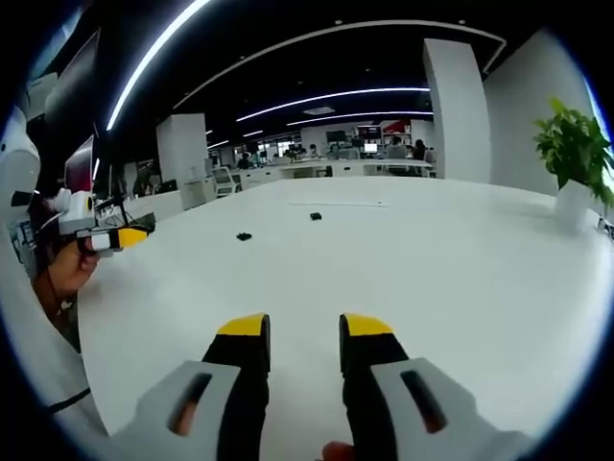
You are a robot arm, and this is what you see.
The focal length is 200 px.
- distance from camera to the spot at pixel (441, 153): 2267 millimetres
- the spot at pixel (335, 268) behind the spot at pixel (273, 361) (depth): 123 millimetres
- the spot at pixel (182, 185) camera distance: 4096 millimetres
- the spot at pixel (333, 261) distance to camera: 265 millimetres
- Euclidean distance the spot at pixel (318, 195) to the spot at pixel (182, 185): 4628 millimetres
- depth reading for the spot at pixel (318, 195): 685 millimetres
